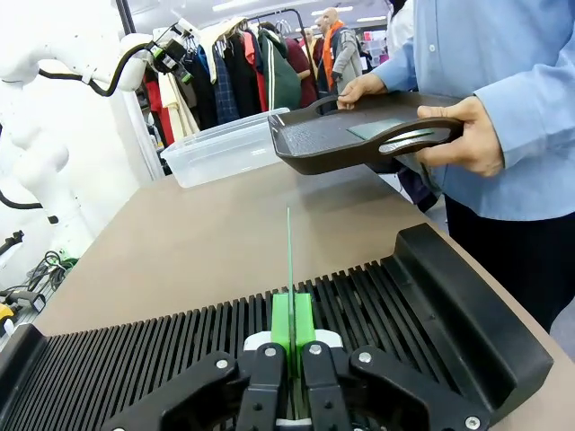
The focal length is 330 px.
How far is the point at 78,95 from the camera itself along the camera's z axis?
5.163 feet

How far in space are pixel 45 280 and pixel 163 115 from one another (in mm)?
1460

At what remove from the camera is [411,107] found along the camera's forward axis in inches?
19.94

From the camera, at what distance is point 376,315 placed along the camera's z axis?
237 mm

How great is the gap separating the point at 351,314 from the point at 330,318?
0.056ft

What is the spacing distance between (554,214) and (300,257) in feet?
1.074

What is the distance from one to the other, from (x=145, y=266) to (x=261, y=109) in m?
1.560

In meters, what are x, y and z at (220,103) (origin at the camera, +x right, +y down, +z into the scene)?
(-0.397, -0.700, 1.796)

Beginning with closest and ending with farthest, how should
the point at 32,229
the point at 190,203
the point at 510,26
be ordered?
the point at 510,26 → the point at 190,203 → the point at 32,229

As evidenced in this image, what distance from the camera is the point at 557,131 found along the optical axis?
0.743 ft

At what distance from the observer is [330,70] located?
306.9 cm

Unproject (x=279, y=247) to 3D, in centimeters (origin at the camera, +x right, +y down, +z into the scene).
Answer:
(-1.0, 3.1, 39.9)

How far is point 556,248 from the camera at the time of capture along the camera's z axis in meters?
0.328

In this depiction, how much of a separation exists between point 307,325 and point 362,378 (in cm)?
3.7

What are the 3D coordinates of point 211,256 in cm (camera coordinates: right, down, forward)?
(-10.2, 4.5, 42.4)

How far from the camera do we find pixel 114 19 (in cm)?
179.4

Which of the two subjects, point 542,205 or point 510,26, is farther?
point 542,205

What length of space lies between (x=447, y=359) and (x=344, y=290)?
11.3cm

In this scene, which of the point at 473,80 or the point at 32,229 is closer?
the point at 473,80

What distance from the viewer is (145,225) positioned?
61.3cm

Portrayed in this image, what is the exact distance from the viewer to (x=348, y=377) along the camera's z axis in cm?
9.6

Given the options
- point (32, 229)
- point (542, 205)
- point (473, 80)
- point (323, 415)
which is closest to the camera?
point (323, 415)
